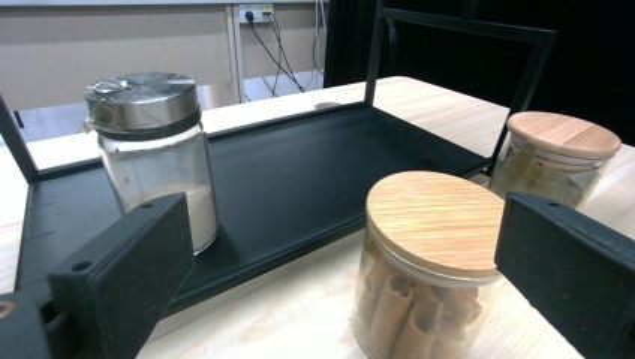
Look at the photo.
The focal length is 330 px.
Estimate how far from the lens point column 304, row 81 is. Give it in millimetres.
Maybe 1752 millimetres.

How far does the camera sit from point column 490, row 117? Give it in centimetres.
Around 46.8 centimetres.

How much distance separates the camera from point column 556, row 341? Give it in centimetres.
It's 16.7 centimetres away.

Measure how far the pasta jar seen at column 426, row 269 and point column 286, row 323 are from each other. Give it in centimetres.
approx 9.2 centimetres

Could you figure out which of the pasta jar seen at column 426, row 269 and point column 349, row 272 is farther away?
The more distant is point column 349, row 272.

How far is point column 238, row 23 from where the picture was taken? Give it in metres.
Maybe 1.468 metres.

